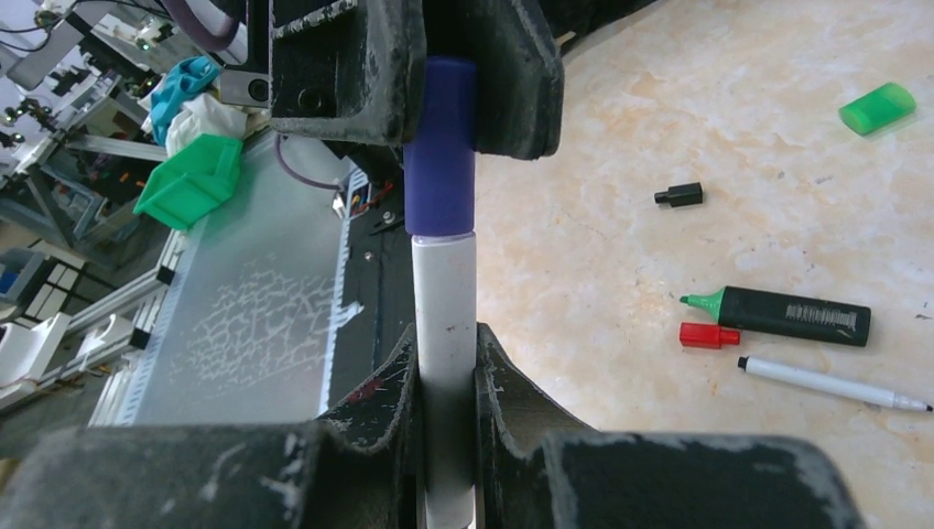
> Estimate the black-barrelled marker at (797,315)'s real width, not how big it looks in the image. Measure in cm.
Measured across, the black-barrelled marker at (797,315) comes to 2.5 centimeters.
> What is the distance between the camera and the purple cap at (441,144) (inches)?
The purple cap at (441,144) lies at roughly 3.2 inches from the camera.
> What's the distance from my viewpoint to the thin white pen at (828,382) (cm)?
The camera is separated from the thin white pen at (828,382) by 25.6 centimeters.
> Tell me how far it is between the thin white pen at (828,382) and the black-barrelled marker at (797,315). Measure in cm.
The vector from the thin white pen at (828,382) to the black-barrelled marker at (797,315) has a length of 3.9 centimeters.
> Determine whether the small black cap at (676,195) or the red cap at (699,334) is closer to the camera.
Of the small black cap at (676,195) and the red cap at (699,334), nearest the camera position is the red cap.
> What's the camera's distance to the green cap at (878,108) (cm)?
The range from the camera to the green cap at (878,108) is 31.2 centimeters.
